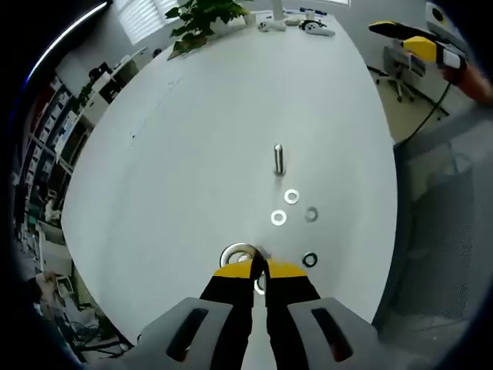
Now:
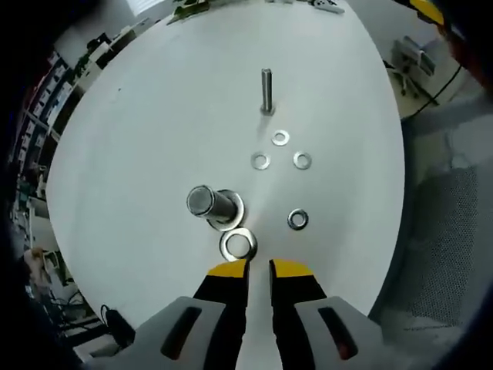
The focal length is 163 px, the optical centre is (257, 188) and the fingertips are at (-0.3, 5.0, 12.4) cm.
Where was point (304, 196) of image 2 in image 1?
[314, 241]
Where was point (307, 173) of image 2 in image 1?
[316, 224]
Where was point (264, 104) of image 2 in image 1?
[276, 168]
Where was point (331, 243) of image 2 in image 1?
[335, 273]
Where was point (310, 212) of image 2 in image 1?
[318, 253]
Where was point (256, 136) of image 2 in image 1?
[272, 196]
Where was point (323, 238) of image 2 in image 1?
[328, 270]
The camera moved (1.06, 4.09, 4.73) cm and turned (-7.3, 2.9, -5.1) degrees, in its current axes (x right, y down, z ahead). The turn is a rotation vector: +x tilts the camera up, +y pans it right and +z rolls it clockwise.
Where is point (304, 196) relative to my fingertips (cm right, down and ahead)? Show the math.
Same point in image 1: (314, 241)
Lens distortion: too large to triangulate
Depth ≈ 15.3 cm
Right of the camera = (x - centre x) · depth / focal length = (304 - 257) · 15.3 / 163 = 4.4 cm
Down from the camera = (y - centre y) · depth / focal length = (196 - 188) · 15.3 / 163 = 0.8 cm
From the fingertips = (right, down, depth) - fingertips = (4.4, 0.8, 15.3) - (-0.3, 5.0, 12.4) = (4.7, -4.2, 2.9) cm
Between the fingers? no
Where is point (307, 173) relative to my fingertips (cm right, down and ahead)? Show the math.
Same point in image 1: (316, 224)
Lens distortion: too large to triangulate
Depth ≈ 15.7 cm
Right of the camera ≈ 5.0 cm
Down from the camera ≈ -1.4 cm
From the fingertips = (right, down, depth) - fingertips = (5.0, -1.4, 15.7) - (-0.3, 5.0, 12.4) = (5.3, -6.4, 3.3) cm
Between the fingers? no
